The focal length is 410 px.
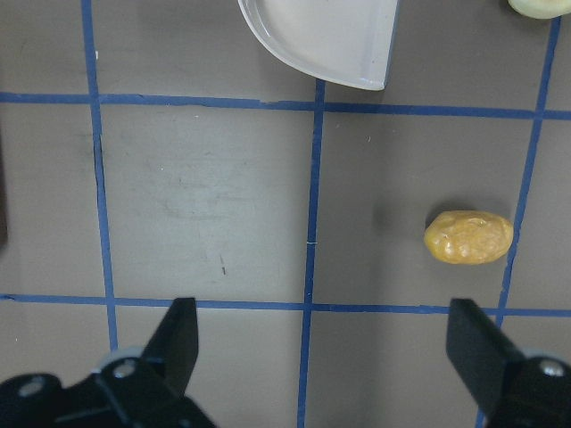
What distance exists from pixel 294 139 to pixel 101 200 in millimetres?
224

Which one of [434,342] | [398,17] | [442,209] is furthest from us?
[434,342]

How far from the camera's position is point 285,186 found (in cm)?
46.1

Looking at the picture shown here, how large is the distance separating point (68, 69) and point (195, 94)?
0.432 ft

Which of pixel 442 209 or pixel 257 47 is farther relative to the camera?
pixel 442 209

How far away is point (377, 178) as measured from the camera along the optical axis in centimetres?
46.2

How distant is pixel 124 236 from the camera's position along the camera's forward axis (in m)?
0.46

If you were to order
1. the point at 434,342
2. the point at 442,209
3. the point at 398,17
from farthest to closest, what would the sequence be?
the point at 434,342
the point at 442,209
the point at 398,17

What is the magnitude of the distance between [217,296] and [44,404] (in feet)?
1.31

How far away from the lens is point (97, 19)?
418 mm

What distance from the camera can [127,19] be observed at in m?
0.42

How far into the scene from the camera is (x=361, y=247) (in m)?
0.48

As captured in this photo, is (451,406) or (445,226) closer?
(445,226)

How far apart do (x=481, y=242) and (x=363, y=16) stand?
0.26 meters

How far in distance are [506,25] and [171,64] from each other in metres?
0.36

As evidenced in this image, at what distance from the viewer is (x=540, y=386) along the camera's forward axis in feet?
0.31

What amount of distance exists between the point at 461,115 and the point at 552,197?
0.485 ft

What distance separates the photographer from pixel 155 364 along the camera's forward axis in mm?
103

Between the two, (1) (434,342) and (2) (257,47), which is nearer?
(2) (257,47)

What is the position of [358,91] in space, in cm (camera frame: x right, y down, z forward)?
(7.4, -13.1, 44.5)

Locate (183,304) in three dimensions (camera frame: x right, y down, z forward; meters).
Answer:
(-0.034, 0.030, 0.134)

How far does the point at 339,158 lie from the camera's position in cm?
45.7

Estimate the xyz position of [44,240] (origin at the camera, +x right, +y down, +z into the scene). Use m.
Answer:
(-0.275, 0.031, 0.462)
